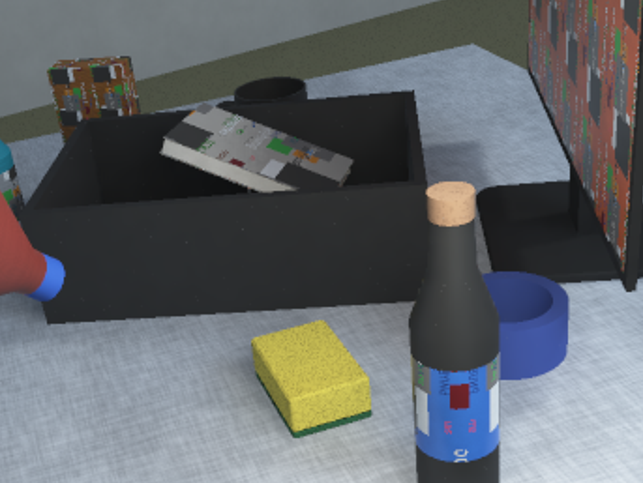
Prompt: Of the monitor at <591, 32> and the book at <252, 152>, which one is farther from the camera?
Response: The book.

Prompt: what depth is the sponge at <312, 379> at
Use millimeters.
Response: 833 millimeters.

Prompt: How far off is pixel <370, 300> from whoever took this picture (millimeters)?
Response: 1007 millimeters.

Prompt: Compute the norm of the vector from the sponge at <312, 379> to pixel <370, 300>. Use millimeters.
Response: 190 millimeters.

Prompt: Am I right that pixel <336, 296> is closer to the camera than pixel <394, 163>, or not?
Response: Yes.

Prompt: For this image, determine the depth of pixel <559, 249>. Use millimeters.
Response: 1053 millimeters.

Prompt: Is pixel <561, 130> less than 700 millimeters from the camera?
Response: No.

